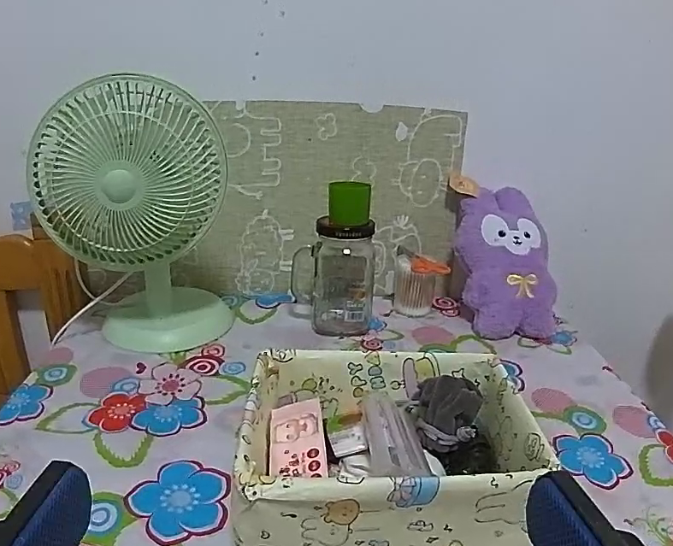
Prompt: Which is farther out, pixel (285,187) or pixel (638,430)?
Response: Pixel (285,187).

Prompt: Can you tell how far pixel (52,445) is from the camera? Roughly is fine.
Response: About 41 centimetres.

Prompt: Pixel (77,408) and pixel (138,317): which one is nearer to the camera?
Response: Pixel (77,408).

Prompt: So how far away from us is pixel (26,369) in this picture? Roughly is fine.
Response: About 77 centimetres.

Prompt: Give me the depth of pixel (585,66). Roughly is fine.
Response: About 71 centimetres.

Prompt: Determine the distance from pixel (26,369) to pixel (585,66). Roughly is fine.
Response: About 103 centimetres.

